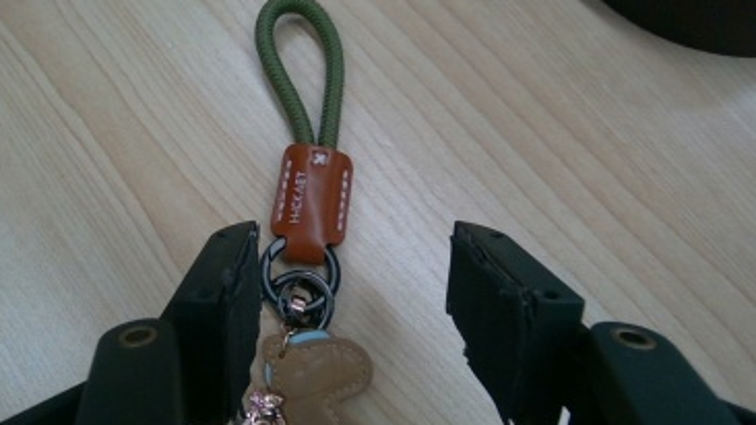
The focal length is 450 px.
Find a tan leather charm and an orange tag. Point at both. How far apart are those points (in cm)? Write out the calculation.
Tan leather charm: at (323, 372), depth ≈ 14.1 cm
Orange tag: at (310, 213), depth ≈ 14.9 cm
Gap in the image plane ≈ 5.0 cm
Depth gap = 14.9 - 14.1 = 0.8 cm
Distance = sqrt(gap in the image plane^2 + depth gap^2) = sqrt(5.0^2 + 0.8^2) = 5.1 cm
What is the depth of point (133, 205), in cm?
16.4
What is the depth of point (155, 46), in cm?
17.8
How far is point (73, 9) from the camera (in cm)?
18.2
